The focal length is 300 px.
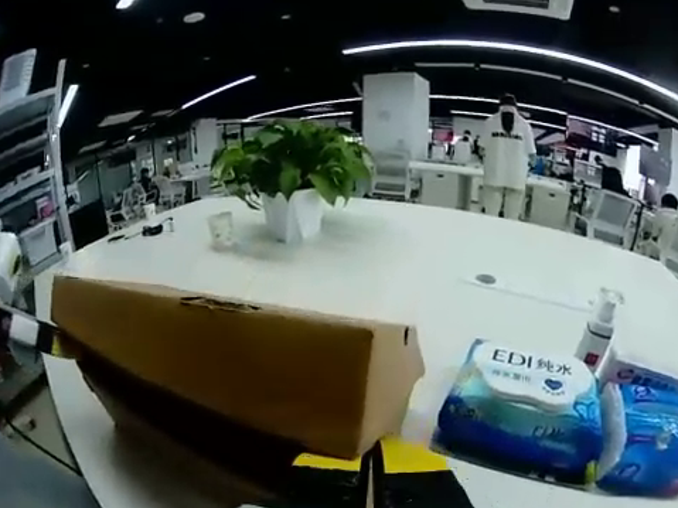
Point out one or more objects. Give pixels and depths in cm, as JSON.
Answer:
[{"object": "blue-and-white wet wipes pack", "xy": [525, 402], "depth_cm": 16.7}, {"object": "small spray bottle", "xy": [593, 343], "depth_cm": 20.2}, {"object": "paper cup", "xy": [222, 229], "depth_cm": 72.7}]

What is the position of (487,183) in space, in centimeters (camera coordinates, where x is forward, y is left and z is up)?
(253.2, -137.1, 71.3)

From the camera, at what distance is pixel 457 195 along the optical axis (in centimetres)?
300.3

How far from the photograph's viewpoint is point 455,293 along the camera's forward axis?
45.3 centimetres

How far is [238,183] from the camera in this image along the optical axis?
2.273 ft

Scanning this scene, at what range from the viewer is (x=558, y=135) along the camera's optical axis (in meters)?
4.448

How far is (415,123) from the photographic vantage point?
16.209ft

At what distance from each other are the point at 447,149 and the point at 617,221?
374.6 cm

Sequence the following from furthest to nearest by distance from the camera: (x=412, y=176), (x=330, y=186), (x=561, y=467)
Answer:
(x=412, y=176) → (x=330, y=186) → (x=561, y=467)

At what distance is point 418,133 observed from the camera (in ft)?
16.625

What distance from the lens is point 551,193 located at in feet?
8.055

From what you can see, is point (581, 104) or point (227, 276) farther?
point (581, 104)

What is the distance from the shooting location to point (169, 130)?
539.4cm

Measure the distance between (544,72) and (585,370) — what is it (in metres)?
5.797

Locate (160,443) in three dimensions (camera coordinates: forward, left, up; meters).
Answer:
(0.205, 0.177, -0.168)

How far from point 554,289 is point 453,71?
5.745m

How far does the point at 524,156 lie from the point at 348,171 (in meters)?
2.354

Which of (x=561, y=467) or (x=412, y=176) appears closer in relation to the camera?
(x=561, y=467)
